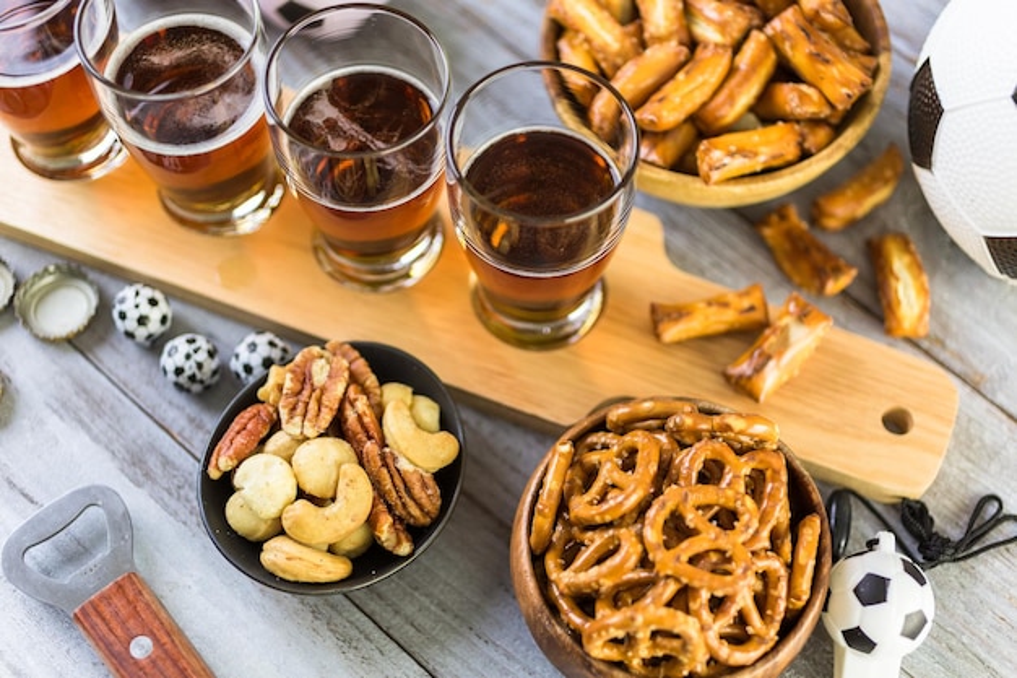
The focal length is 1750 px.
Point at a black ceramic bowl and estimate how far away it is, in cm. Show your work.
Position in the image: (374, 556)
Endpoints: (225, 556), (455, 407)
Apparent size = sqrt((455 - 225)^2 + (556 - 407)^2) = 274 px
Actual size ≈ 9.8 cm
Distance = focal length * actual size / apparent size = 1750 * 9.8 / 274 = 62.6 cm
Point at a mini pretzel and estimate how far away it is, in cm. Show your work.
Position in the image: (649, 639)
Endpoints: (584, 631), (705, 647)
Apparent size = sqrt((705 - 584)^2 + (647 - 631)^2) = 122 px
Actual size ≈ 4.0 cm
Distance = focal length * actual size / apparent size = 1750 * 4.0 / 122 = 57.4 cm
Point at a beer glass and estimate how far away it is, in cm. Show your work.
Position in the image: (538, 199)
Endpoints: (538, 62), (538, 345)
Apparent size = 345 - 62 = 283 px
Actual size ≈ 10.4 cm
Distance = focal length * actual size / apparent size = 1750 * 10.4 / 283 = 64.3 cm
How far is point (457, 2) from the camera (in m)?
0.77
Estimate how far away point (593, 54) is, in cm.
69.5
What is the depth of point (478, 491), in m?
0.67
